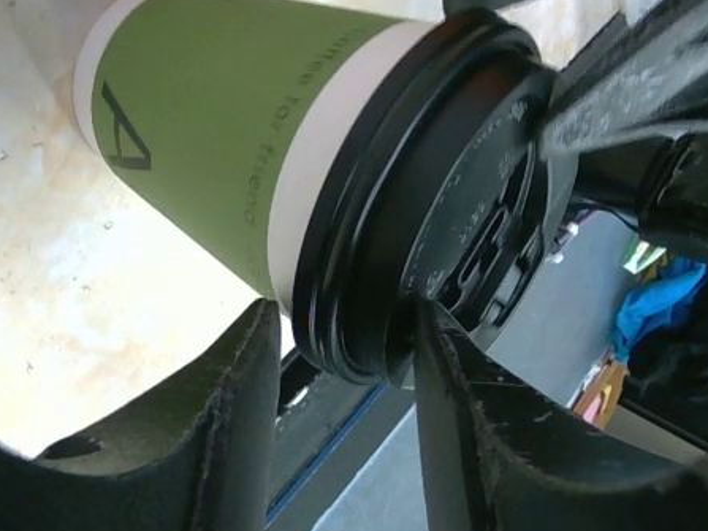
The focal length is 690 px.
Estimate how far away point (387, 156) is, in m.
0.126
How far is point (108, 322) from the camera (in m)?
0.243
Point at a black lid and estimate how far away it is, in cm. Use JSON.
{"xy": [442, 197], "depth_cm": 12.6}
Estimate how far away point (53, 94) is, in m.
0.192
